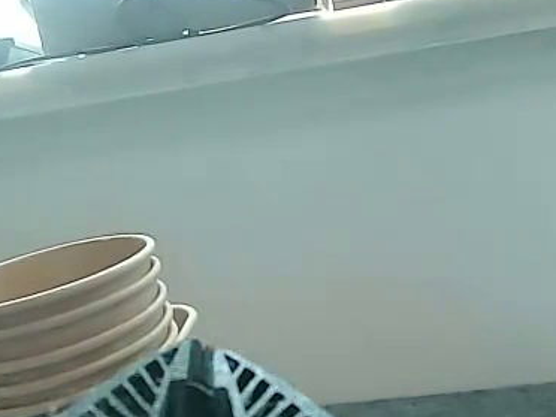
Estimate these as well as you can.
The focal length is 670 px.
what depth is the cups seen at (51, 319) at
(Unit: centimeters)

18.6

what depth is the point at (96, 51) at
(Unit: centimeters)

44.4

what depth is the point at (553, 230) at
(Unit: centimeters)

46.6

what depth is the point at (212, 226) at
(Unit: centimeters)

48.6

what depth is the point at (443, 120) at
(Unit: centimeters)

45.7

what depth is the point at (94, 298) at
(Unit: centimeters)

19.2

